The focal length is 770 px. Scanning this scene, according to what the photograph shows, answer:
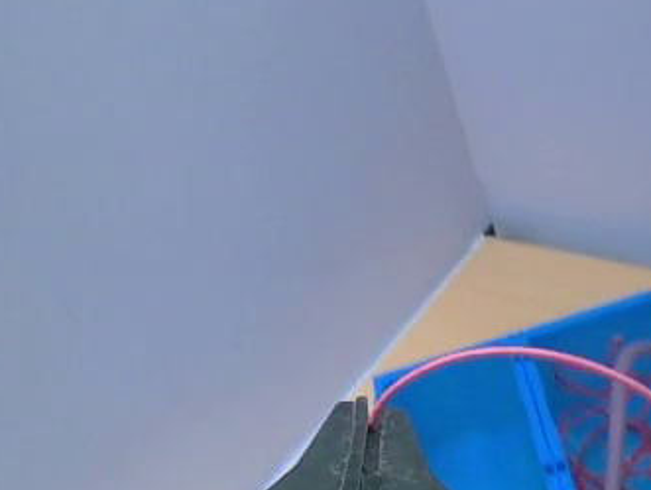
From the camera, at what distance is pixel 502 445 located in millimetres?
782

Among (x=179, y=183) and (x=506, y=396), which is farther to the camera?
(x=506, y=396)

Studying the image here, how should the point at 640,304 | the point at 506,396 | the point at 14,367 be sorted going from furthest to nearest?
1. the point at 506,396
2. the point at 640,304
3. the point at 14,367

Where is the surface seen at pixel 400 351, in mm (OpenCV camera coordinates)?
(95, 135, 962)

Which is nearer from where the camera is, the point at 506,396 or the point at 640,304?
the point at 640,304

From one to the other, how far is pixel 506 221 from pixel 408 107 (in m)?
0.241

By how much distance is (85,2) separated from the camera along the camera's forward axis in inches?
25.33

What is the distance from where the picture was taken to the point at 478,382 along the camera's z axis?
0.777 m

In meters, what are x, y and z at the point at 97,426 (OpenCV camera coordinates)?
(-0.208, 0.167, 0.713)

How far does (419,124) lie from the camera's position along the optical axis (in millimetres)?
953

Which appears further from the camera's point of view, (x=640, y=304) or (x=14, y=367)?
(x=640, y=304)

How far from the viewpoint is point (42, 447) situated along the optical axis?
677 millimetres

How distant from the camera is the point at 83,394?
2.290 ft

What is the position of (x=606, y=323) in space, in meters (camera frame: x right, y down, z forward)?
(0.276, 0.076, 0.729)

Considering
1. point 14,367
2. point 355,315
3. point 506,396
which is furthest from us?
point 355,315

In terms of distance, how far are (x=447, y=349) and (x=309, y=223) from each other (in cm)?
23.7

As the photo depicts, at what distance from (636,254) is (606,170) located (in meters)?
0.127

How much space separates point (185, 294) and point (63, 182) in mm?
161

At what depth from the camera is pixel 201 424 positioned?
0.798m

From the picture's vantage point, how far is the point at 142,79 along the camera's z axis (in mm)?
688

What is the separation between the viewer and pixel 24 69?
618mm

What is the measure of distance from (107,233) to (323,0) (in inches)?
12.86

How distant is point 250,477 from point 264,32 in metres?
0.472
